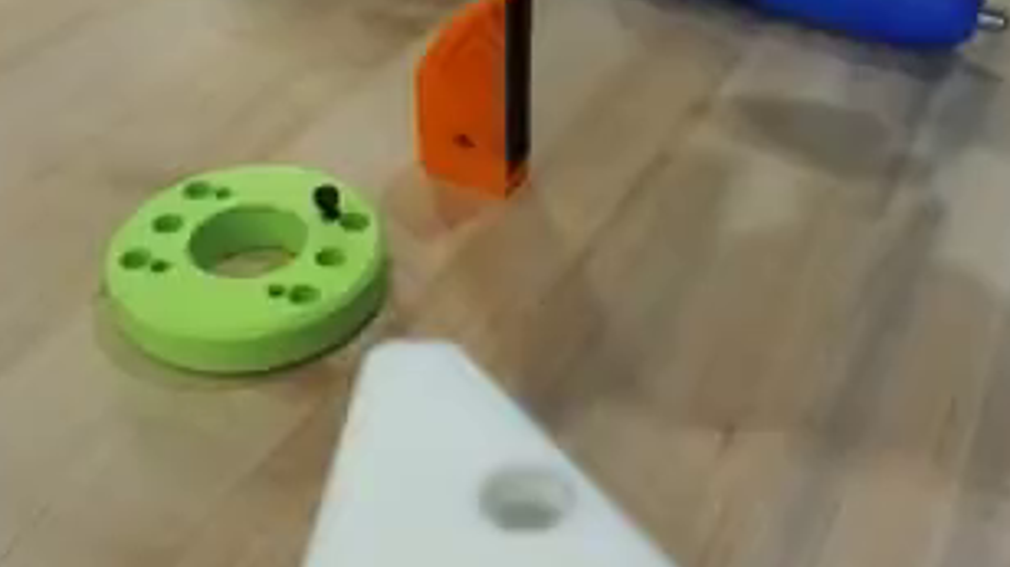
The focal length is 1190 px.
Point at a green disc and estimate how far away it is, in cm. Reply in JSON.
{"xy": [247, 263], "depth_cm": 41.5}
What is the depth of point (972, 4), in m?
0.556
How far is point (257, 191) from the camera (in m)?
0.418
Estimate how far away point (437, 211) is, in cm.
45.2
